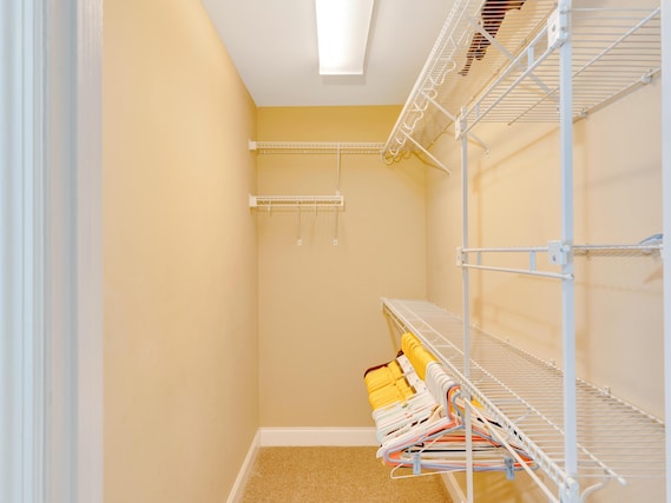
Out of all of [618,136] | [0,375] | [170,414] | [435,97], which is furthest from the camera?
[435,97]

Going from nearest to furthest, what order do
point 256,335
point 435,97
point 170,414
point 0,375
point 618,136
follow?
point 0,375
point 618,136
point 170,414
point 435,97
point 256,335

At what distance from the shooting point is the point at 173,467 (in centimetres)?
150

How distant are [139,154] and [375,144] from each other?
2.09 meters

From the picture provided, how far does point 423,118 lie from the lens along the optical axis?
2.79 metres

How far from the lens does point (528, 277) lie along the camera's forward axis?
159cm

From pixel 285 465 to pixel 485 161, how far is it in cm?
225

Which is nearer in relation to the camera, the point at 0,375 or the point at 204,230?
the point at 0,375

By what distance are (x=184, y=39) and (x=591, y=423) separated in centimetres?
181

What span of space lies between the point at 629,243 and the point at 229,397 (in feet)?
6.45

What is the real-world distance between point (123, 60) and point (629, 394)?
5.07ft

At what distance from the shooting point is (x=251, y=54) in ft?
7.73

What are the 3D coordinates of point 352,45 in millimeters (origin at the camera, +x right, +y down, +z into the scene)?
(81, -1026, 2154)

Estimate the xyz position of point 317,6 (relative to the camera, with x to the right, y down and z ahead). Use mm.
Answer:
(-74, -1019, 1798)

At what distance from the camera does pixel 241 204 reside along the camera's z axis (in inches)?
104

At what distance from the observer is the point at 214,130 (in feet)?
6.72

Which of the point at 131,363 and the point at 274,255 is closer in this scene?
the point at 131,363

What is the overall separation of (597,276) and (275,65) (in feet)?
6.67

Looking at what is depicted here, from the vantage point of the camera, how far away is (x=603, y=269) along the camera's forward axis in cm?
115

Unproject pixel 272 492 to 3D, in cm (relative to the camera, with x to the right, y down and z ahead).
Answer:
(-36, 140, 251)

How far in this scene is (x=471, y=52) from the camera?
5.46 feet

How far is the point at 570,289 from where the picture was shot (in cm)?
82
